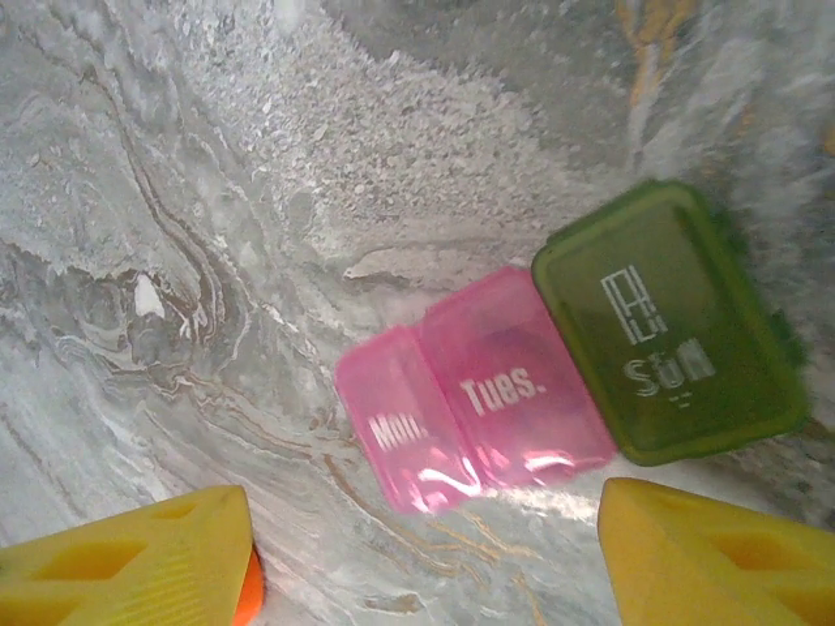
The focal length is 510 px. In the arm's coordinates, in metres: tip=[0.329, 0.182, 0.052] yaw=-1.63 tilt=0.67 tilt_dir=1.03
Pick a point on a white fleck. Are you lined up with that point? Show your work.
White fleck: at (146, 300)
Where the gripper would land, going straight down: (465, 474)
Gap right in the image: about -0.159 m
Gap up in the image: about 0.027 m
Image right, in the arm's axes = (cos(yaw), sin(yaw)) = (cos(-1.63), sin(-1.63)) = (-0.059, -0.998)
Image up, in the arm's axes = (-sin(yaw), cos(yaw)) = (0.998, -0.059)
Move = gap right * image right + gap up * image up = -0.159 * (-0.059, -0.998) + 0.027 * (0.998, -0.059) = (0.036, 0.157) m
Goal = tip + move = (0.329, 0.182) + (0.036, 0.157) = (0.365, 0.339) m
Length of the move = sqrt(0.036^2 + 0.157^2) = 0.161 m
Lined up (within 0.02 m)? 0.161 >= 0.02, so no
